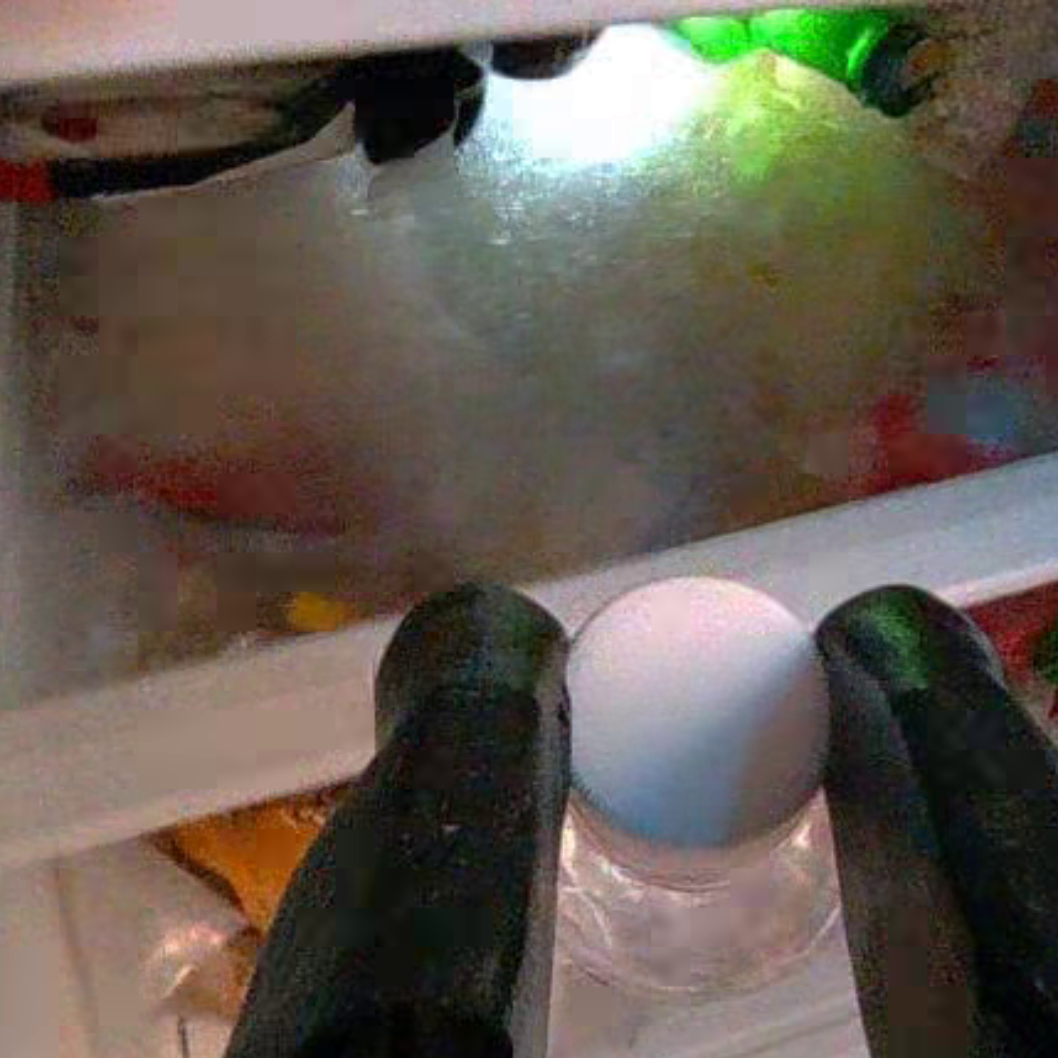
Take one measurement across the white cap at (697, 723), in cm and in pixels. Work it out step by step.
True span: about 2.6 cm
Edges: (697, 578), (697, 847)
Span in the image = 847 - 578 = 269 px
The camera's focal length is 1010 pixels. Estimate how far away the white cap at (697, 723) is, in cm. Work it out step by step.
Distance = focal length * true span / span in the image = 1010 * 2.6 / 269 = 9.8 cm
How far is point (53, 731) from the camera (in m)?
0.226
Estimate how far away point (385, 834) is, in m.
0.065
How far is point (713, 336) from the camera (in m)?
0.376
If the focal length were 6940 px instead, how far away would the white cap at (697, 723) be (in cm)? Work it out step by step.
Distance = focal length * true span / span in the image = 6940 * 2.6 / 269 = 67.1 cm
